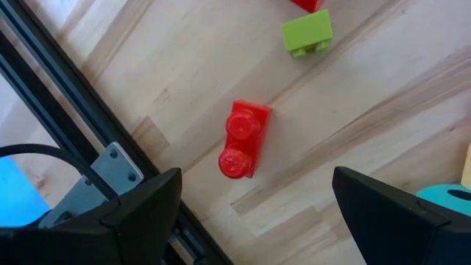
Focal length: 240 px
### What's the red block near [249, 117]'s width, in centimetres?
3.1

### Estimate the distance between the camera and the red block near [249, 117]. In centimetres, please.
18.1

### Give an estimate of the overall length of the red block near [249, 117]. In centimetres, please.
6.3

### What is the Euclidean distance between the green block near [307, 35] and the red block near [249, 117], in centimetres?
7.0

